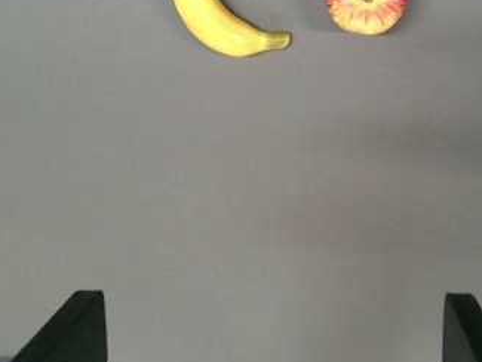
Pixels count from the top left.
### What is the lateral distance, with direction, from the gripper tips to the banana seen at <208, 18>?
86 mm to the left

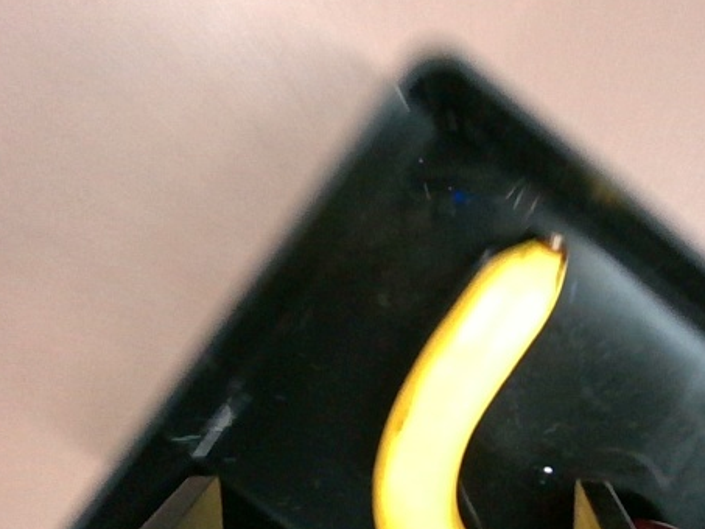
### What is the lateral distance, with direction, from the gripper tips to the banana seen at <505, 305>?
38 mm to the right

